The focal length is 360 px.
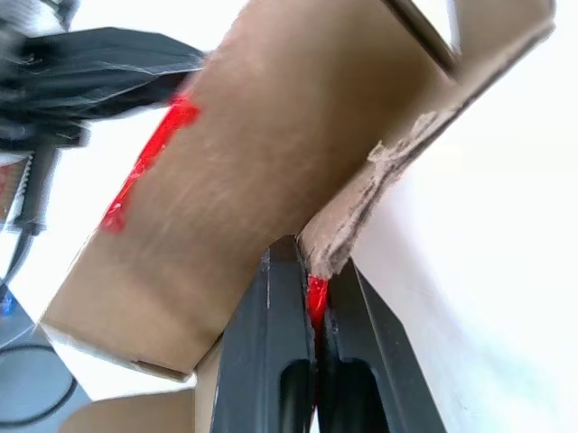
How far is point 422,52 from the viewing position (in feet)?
0.286

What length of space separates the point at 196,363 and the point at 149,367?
0.016 m

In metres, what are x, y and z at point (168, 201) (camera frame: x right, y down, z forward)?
(-0.032, -0.004, 0.099)

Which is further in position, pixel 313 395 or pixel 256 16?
pixel 256 16

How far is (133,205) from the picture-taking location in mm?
98

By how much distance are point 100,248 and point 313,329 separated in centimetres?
7.0

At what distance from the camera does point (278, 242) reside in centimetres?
8.2

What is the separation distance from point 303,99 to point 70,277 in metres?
0.085

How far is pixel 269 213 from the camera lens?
0.106 metres

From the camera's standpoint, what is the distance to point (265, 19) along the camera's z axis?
0.082 m

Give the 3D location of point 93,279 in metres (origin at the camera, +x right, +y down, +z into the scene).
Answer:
(-0.056, 0.018, 0.105)

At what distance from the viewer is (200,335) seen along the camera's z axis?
12.3 centimetres

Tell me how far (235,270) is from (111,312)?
0.041 metres

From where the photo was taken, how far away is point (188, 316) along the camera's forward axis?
0.120 metres

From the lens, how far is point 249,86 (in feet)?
0.290

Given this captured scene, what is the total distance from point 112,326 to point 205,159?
0.064 m

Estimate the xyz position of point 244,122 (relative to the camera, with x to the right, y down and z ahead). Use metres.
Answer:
(-0.010, -0.025, 0.094)

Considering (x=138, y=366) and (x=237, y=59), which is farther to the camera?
(x=138, y=366)

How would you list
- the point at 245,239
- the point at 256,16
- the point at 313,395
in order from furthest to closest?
the point at 245,239 → the point at 256,16 → the point at 313,395

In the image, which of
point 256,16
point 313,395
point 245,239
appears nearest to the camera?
point 313,395

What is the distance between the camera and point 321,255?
67 millimetres

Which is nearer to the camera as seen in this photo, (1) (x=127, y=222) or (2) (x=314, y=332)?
(2) (x=314, y=332)
